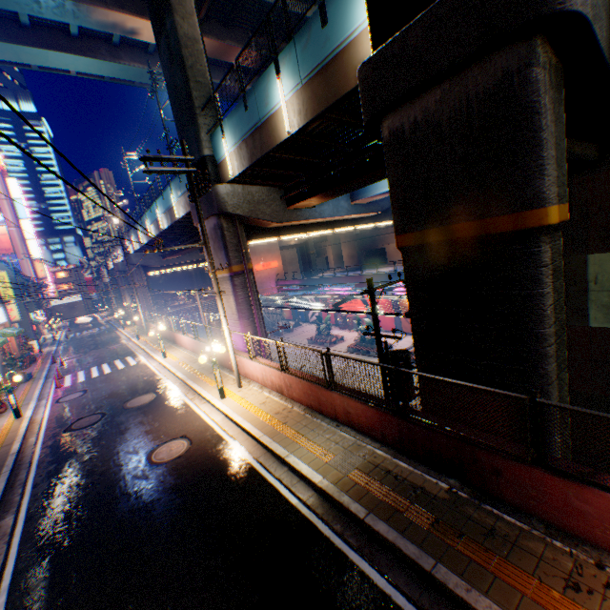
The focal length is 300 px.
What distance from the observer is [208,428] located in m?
10.6

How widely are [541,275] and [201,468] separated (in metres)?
9.36

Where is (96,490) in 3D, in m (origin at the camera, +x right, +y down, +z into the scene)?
(-5.73, 5.10, 8.40)

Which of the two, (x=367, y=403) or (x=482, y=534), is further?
(x=367, y=403)

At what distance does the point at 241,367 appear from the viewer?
14.1m

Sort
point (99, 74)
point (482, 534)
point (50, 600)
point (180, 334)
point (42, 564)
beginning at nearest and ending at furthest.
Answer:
point (482, 534) < point (50, 600) < point (42, 564) < point (180, 334) < point (99, 74)

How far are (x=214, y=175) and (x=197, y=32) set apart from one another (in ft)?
23.0

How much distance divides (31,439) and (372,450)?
13.6 meters

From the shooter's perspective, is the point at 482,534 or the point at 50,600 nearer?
the point at 482,534

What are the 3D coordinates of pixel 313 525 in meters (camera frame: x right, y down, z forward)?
(0.16, 4.40, 6.08)

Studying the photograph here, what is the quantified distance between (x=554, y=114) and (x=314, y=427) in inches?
354

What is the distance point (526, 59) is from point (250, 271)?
1417 cm

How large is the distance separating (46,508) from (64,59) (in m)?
31.4

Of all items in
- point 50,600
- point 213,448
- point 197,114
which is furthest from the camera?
point 197,114

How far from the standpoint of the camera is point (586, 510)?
179 inches

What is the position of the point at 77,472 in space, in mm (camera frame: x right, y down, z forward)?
(-7028, 5172, 9430)

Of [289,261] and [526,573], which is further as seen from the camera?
[289,261]

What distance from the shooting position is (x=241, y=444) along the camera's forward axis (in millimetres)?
9258

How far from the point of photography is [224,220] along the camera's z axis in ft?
53.3

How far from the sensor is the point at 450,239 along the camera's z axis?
6.75 metres

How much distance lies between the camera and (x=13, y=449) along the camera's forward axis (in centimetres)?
1127

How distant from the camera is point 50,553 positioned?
260 inches

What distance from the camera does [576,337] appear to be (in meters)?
13.1
